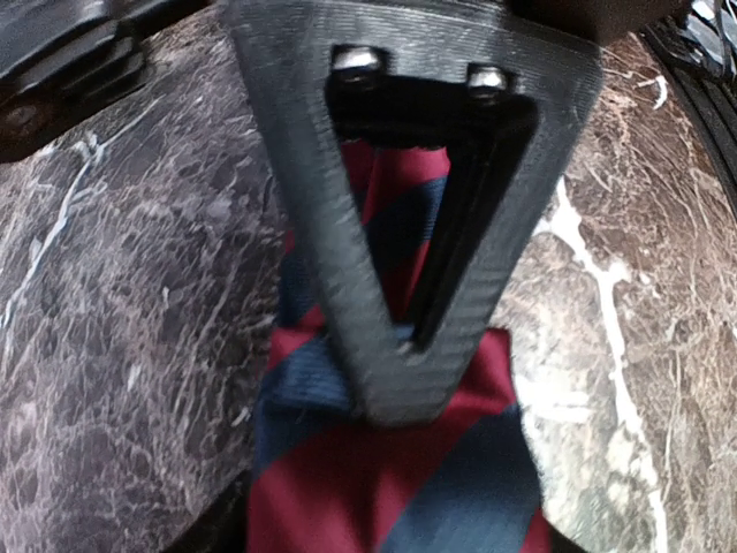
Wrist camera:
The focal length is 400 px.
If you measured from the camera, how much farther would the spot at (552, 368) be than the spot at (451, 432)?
0.039 m

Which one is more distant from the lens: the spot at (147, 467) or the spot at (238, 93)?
the spot at (238, 93)

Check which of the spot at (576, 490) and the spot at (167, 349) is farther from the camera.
the spot at (167, 349)

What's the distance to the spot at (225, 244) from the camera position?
0.135 m

